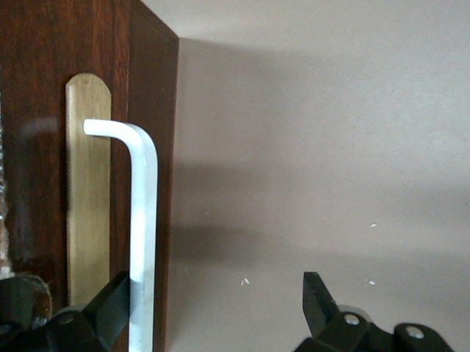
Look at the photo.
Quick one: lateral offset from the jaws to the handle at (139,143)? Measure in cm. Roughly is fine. 4 centimetres left
